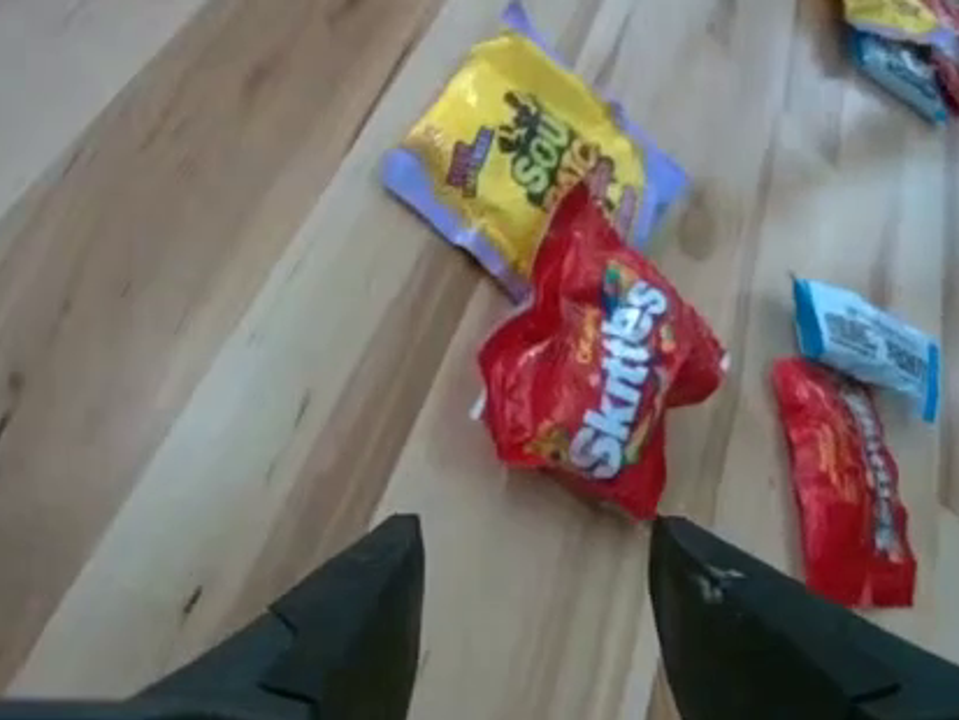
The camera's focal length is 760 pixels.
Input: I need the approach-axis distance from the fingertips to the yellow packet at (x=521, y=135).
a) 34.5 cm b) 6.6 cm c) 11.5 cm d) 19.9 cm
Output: c)
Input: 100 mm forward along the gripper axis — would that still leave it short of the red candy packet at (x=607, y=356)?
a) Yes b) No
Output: b)
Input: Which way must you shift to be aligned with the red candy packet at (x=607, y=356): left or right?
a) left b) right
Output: b)
